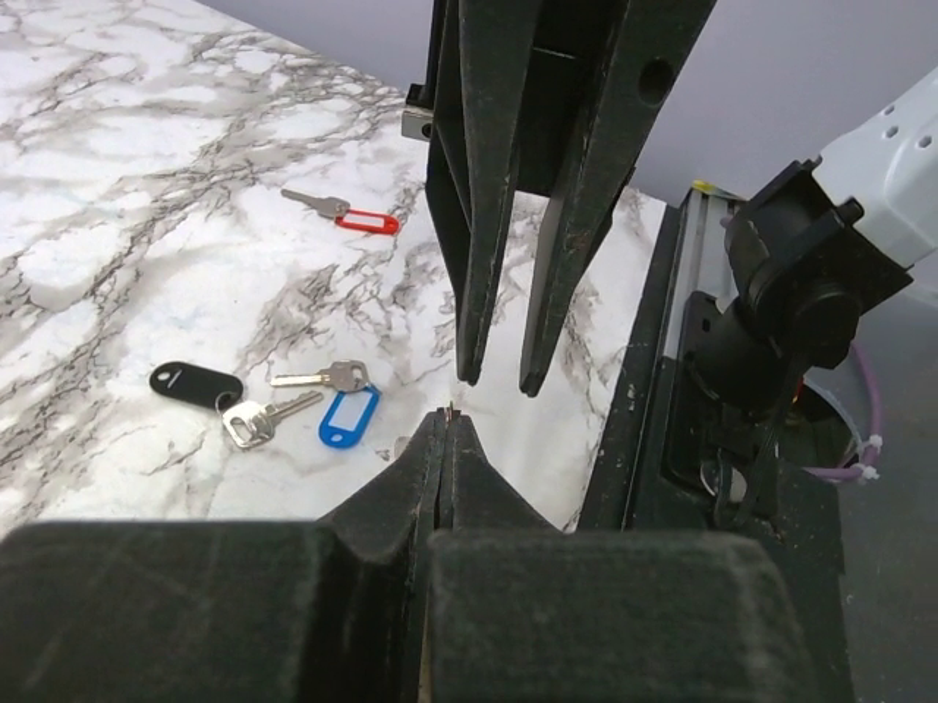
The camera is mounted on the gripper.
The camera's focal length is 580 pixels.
- If a box is put right beside the black tag near <183, 381> on its left-hand side in the picture, is it horizontally closer to the silver key near <346, 377> than the black tag near <183, 381> is?
a: no
b: yes
- a
- Numbering them 1 and 2 from the right in this photo, which gets number 1, the black tag near <183, 381> or the silver key near <346, 377>?
a: the silver key
b: the black tag
- a
